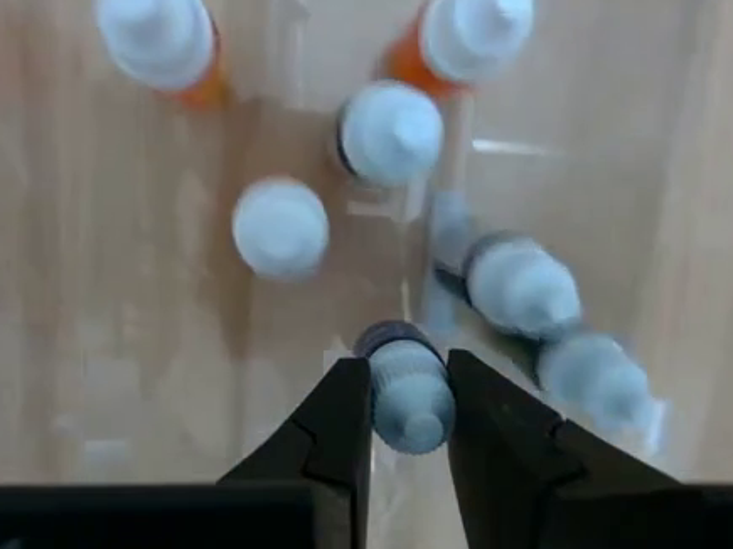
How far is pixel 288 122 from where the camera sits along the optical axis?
12.9 cm

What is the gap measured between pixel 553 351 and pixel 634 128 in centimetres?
6.5

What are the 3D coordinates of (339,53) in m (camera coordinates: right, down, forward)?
(-0.006, -0.052, 0.128)

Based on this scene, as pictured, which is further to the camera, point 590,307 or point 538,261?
point 590,307

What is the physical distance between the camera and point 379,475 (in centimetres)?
15.0

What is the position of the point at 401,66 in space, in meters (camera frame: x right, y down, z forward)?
(0.008, -0.047, 0.123)

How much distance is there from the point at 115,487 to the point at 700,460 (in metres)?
0.181

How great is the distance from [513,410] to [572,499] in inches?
0.92

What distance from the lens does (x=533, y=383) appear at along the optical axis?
0.478ft

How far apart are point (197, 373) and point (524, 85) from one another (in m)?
0.109

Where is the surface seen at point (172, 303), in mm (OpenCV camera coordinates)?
(-48, 7, 132)

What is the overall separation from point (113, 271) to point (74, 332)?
0.018 m

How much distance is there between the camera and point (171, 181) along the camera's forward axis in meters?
0.127

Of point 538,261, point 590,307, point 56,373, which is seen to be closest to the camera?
point 538,261

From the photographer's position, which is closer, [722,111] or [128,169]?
[128,169]

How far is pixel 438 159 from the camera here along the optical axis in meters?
0.136

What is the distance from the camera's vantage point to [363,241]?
0.137 meters

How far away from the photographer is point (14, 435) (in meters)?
0.131

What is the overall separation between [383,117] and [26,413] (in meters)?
0.113

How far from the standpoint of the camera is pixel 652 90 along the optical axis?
0.469 ft

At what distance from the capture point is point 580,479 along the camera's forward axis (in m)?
0.059

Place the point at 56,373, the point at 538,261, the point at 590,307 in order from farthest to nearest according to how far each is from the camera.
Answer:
the point at 590,307, the point at 56,373, the point at 538,261
